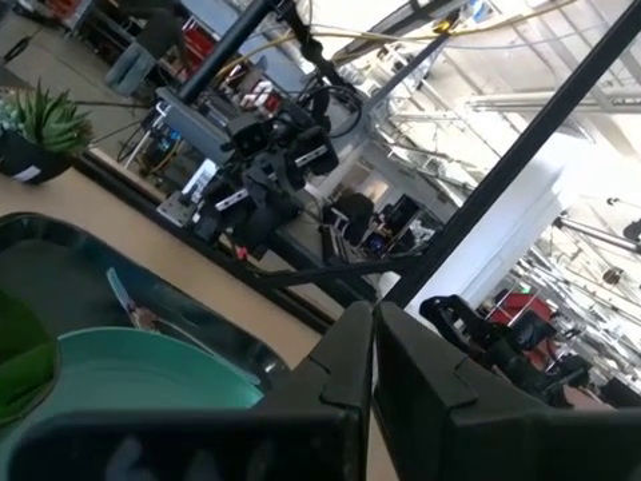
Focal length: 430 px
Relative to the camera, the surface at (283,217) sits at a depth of 117.6 cm.
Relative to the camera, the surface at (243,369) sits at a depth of 59.1 cm.
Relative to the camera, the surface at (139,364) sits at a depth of 37.5 cm.
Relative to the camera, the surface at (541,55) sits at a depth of 367.4 cm.
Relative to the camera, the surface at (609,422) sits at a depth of 3.5 cm.
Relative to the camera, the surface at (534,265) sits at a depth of 515.0 cm.
